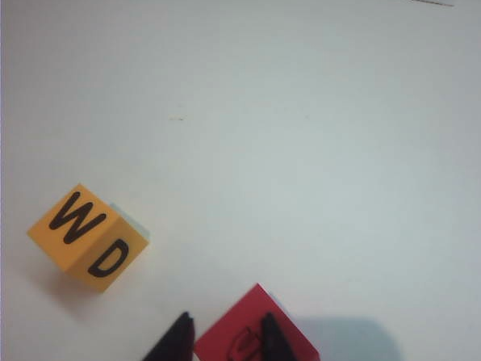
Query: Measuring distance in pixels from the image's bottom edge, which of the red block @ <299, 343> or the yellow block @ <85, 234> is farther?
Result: the yellow block
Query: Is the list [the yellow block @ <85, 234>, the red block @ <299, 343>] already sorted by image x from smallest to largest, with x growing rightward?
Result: yes
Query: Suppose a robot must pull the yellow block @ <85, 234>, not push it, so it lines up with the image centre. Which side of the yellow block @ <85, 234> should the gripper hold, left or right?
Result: right
